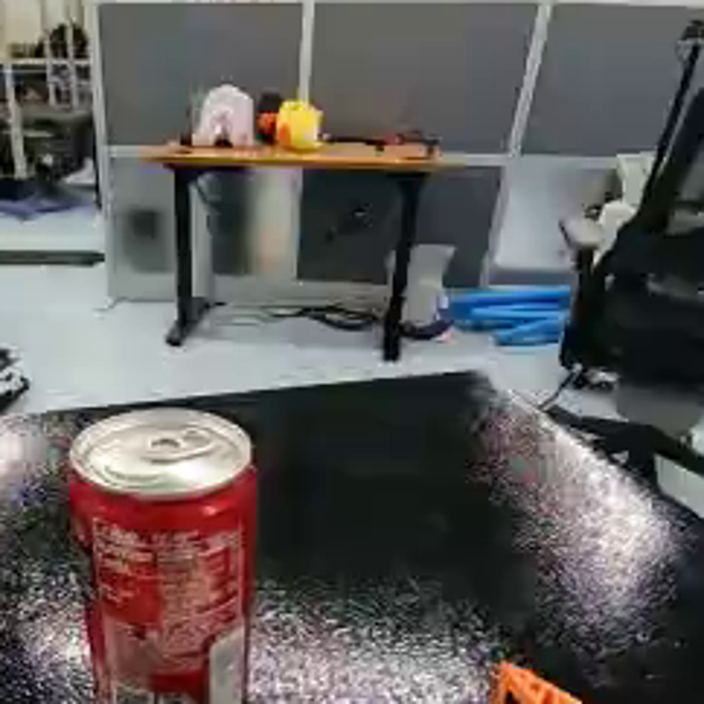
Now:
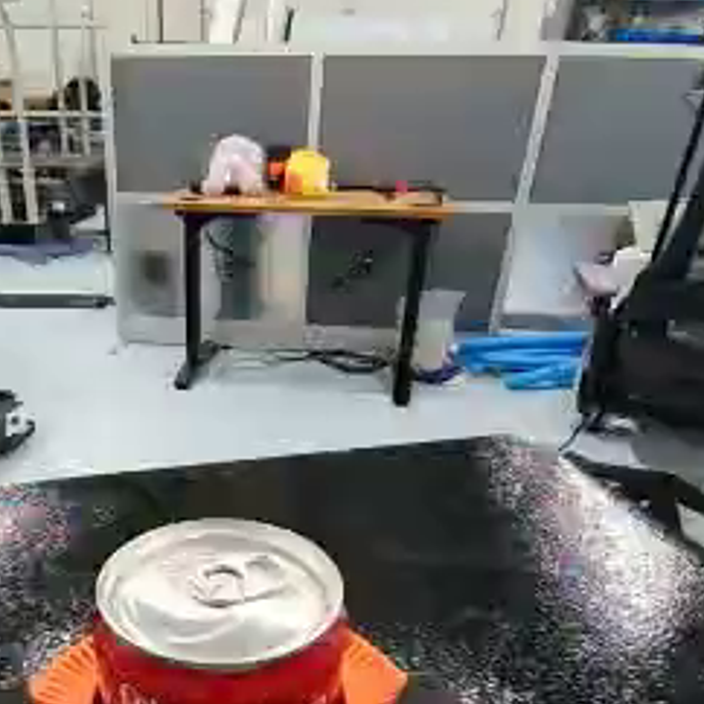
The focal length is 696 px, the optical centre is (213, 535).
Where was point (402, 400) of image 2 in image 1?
[392, 355]
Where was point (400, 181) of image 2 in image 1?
[391, 133]
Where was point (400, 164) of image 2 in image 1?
[392, 115]
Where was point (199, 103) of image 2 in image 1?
[187, 52]
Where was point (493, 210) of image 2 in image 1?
[484, 163]
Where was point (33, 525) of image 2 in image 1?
[38, 449]
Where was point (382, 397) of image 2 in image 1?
[372, 352]
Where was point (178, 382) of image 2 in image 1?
[171, 339]
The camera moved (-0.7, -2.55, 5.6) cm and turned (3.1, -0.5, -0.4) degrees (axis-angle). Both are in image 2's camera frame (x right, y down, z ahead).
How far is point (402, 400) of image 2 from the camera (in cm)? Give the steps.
Match in image 1: (392, 355)
Lens distortion: small
With the camera's turn undone = (392, 355) rotated by (-3.1, 0.5, 0.4) degrees = (397, 396)
Parallax in x = 397 - 402 = -5 px, too small to triangulate
Depth by eye ≈ 272.1 cm
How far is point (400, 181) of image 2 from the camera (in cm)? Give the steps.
Match in image 1: (391, 133)
Lens distortion: small
With the camera's turn undone = (391, 133) rotated by (-3.1, 0.5, 0.4) degrees = (395, 182)
Parallax in x = 395 - 400 = -5 px, too small to triangulate
Depth by eye ≈ 280.1 cm
